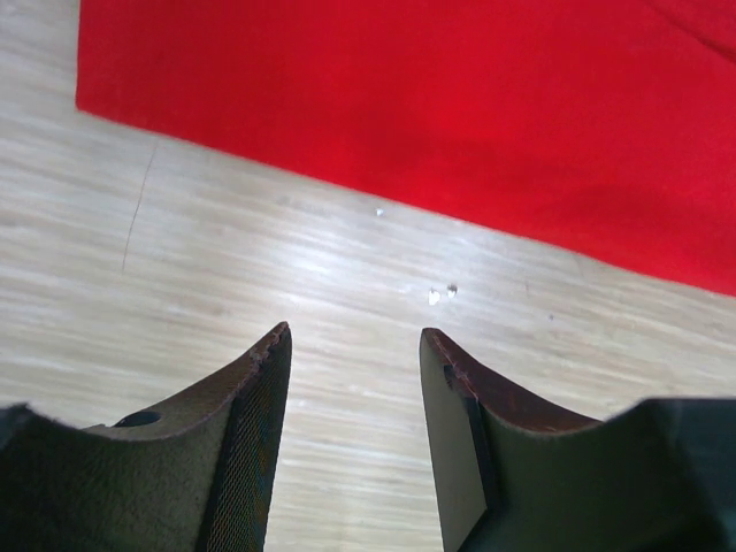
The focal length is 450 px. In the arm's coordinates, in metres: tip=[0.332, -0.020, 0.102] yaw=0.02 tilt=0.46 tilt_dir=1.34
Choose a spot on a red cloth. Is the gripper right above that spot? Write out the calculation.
Red cloth: at (568, 123)
Going straight down, the gripper lands at: (339, 242)
Error right in the picture ≈ 0.109 m
Error up in the picture ≈ 0.058 m
Picture right, in the arm's axes = (cos(yaw), sin(yaw)) = (cos(0.02), sin(0.02)) = (1.000, 0.020)
Picture up, in the arm's axes = (-sin(yaw), cos(yaw)) = (-0.020, 1.000)
Move = error right · picture right + error up · picture up = 0.109 · (1.000, 0.020) + 0.058 · (-0.020, 1.000) = (0.108, 0.060) m
New position = tip + move = (0.332, -0.020) + (0.108, 0.060) = (0.440, 0.040) m
Distance to move = √(0.108² + 0.060²) = 0.124 m
Lined up (within 0.02 m)? 0.124 ≥ 0.02, so no
